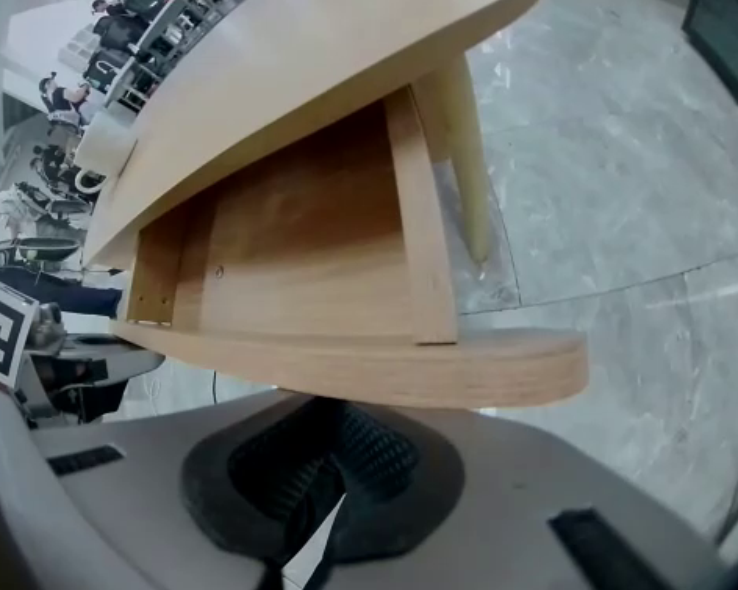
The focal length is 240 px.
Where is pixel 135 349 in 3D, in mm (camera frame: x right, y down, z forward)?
(-211, 60, 153)

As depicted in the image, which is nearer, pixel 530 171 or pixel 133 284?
pixel 133 284

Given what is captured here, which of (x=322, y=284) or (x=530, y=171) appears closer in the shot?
(x=322, y=284)

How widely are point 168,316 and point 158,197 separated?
0.701ft

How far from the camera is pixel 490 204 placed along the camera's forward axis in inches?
19.09

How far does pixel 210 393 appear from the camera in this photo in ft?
2.434

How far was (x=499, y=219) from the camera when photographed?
47.5 cm

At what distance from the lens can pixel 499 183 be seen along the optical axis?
48.0 cm

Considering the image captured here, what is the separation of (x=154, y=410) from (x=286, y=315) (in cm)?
140.1

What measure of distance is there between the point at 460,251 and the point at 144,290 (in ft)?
1.864

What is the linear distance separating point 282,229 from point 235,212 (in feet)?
0.279

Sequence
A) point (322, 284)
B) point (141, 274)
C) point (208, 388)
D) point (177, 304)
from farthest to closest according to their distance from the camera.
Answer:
point (208, 388), point (177, 304), point (141, 274), point (322, 284)

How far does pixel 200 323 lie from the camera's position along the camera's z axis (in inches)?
9.04

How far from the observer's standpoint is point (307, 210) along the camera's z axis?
0.624 feet

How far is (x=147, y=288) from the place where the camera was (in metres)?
0.224

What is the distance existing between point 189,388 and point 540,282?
120.2 cm

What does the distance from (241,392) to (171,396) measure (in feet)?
1.755

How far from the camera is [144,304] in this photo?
0.221 meters

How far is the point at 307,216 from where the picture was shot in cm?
18.9

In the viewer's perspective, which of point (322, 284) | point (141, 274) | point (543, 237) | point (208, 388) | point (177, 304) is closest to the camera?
point (322, 284)

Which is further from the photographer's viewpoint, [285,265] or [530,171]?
[530,171]

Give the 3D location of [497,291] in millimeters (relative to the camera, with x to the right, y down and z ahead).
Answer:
(264, -1, 467)

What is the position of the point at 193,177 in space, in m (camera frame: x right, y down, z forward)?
(-0.101, -0.067, 0.101)
